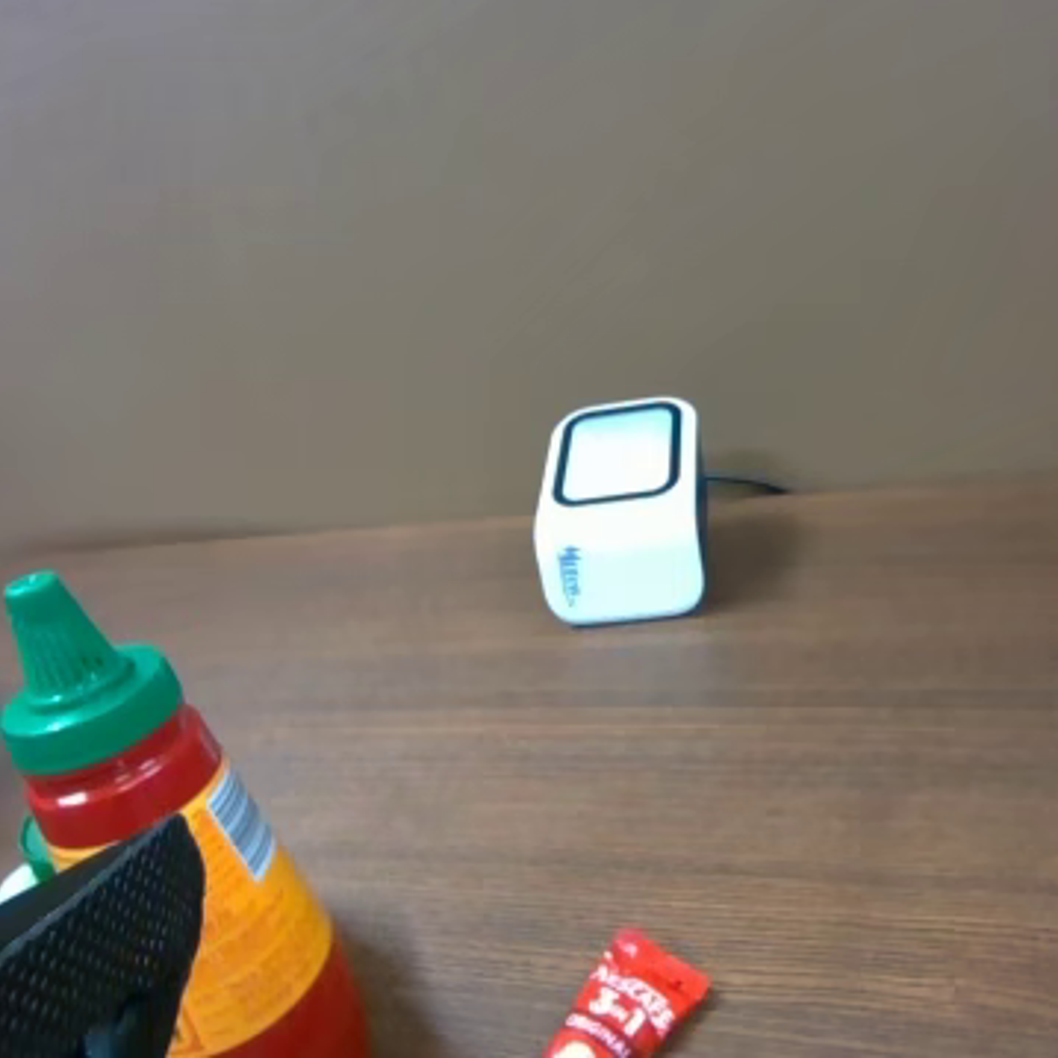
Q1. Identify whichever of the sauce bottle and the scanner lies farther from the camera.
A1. the scanner

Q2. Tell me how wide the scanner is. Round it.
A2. approx. 4 in

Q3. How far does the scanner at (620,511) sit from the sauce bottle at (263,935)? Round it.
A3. approx. 11 in

